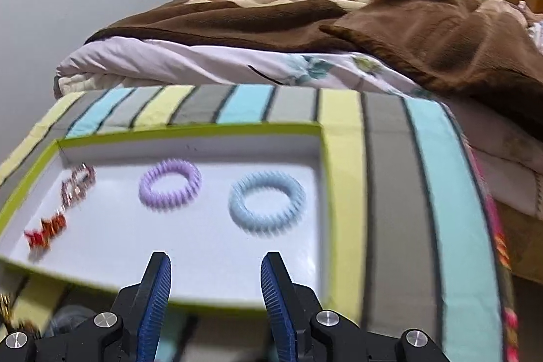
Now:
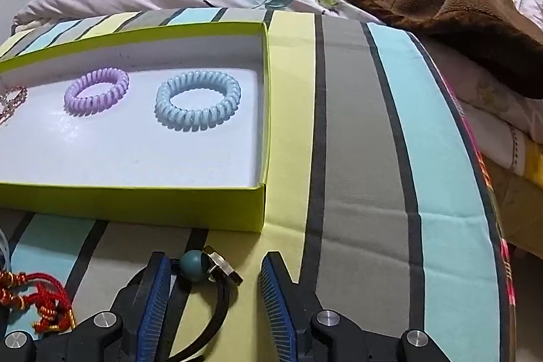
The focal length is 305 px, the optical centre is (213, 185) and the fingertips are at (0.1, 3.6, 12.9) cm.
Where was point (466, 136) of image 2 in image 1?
[489, 223]
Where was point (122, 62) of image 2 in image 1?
[190, 154]
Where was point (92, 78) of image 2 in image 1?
[164, 169]
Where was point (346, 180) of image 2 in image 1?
[390, 278]
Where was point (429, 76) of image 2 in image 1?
[462, 161]
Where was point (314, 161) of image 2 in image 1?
[366, 261]
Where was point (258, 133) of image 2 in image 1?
[321, 237]
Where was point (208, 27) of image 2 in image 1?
[270, 127]
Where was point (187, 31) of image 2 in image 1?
[250, 130]
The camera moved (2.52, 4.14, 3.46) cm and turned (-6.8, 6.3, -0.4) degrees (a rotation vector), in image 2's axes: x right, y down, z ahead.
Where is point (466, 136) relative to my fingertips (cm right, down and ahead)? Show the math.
Match in image 1: (489, 223)
Lens distortion: too large to triangulate
Estimated depth ≈ 14.4 cm
Right of the camera ≈ 16.3 cm
Down from the camera ≈ -3.2 cm
From the fingertips = (right, down, depth) - fingertips = (16.3, -3.2, 14.4) - (0.1, 3.6, 12.9) = (16.2, -6.8, 1.5) cm
Between the fingers? no
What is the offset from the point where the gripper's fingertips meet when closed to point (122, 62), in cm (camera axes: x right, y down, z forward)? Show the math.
Match in image 1: (190, 154)
Lens distortion: too large to triangulate
Estimated depth ≈ 23.3 cm
Right of the camera ≈ -7.6 cm
Down from the camera ≈ -10.4 cm
From the fingertips = (right, down, depth) - fingertips = (-7.6, -10.4, 23.3) - (0.1, 3.6, 12.9) = (-7.7, -14.0, 10.4) cm
Between the fingers? no
